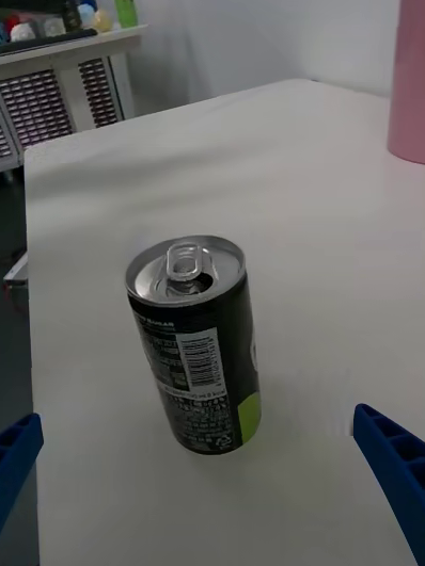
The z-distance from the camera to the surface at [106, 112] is 127.0 inches.
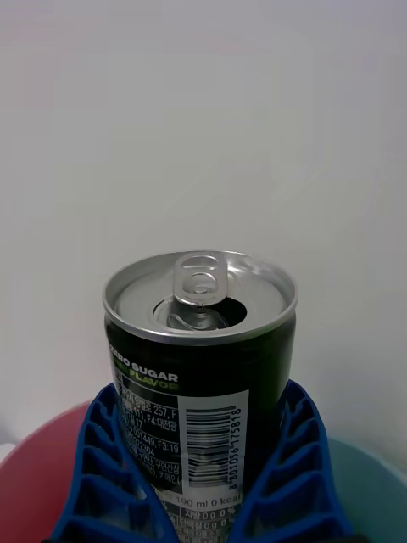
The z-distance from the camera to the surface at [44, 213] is 13.5 inches.
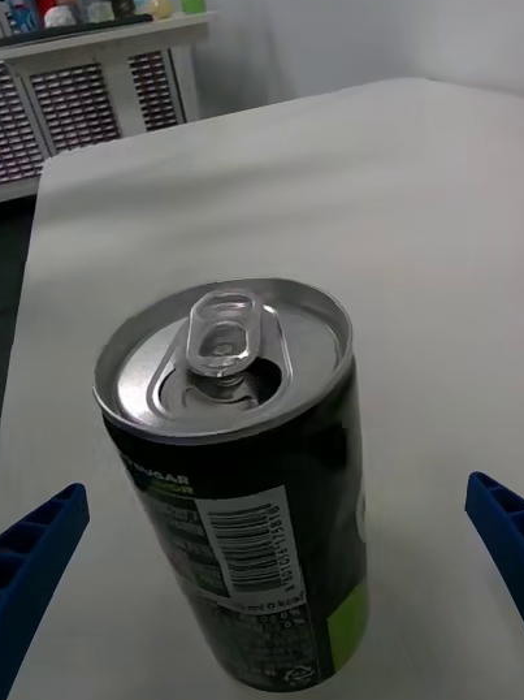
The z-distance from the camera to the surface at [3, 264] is 100.5 inches.
